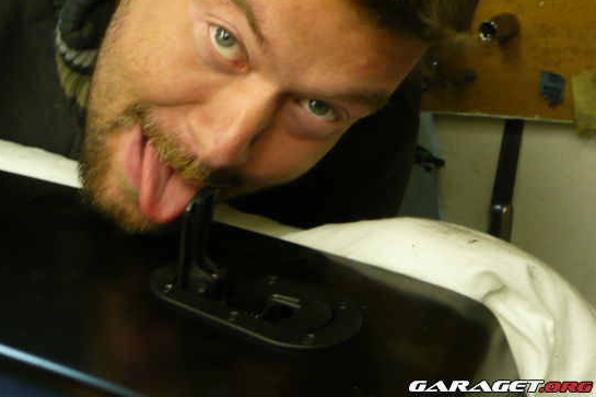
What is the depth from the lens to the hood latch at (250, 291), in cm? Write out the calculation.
Opposite edges: (185, 209), (350, 339)
True size across the line of sight: about 11.1 cm
Size in pixels = sqrt((350 - 185)^2 + (339 - 209)^2) = 210 px
Focal length: about 1700 px
Depth = focal length * true size / size in pixels = 1700 * 11.1 / 210 = 89.9 cm
